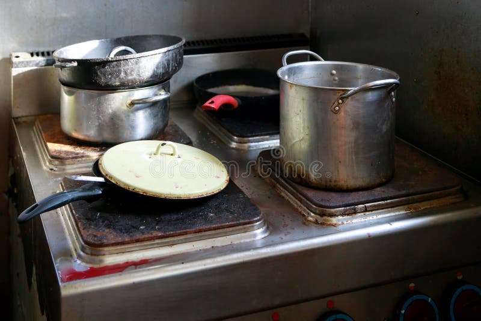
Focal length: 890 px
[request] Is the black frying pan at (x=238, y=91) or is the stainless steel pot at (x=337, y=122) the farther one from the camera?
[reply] The black frying pan is more distant.
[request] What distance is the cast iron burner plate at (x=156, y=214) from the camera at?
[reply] The cast iron burner plate at (x=156, y=214) sits about 149.2 cm away.
